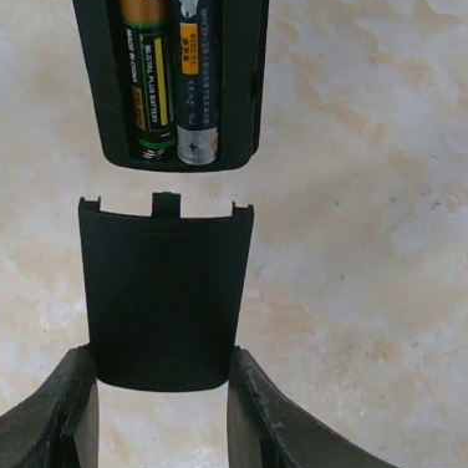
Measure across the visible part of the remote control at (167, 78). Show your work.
Actual size ≈ 3.6 cm
Endpoints: (88, 78), (263, 78)
Apparent size = 263 − 88 = 175 px
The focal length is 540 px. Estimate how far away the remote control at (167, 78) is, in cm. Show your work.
Distance from the camera = focal length × actual size / apparent size = 540 × 3.6 / 175 = 11.1 cm
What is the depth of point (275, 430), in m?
0.089
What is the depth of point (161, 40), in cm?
10.3
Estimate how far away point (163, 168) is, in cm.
12.8
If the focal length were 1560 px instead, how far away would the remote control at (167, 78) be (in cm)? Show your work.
Distance from the camera = focal length × actual size / apparent size = 1560 × 3.6 / 175 = 32.1 cm
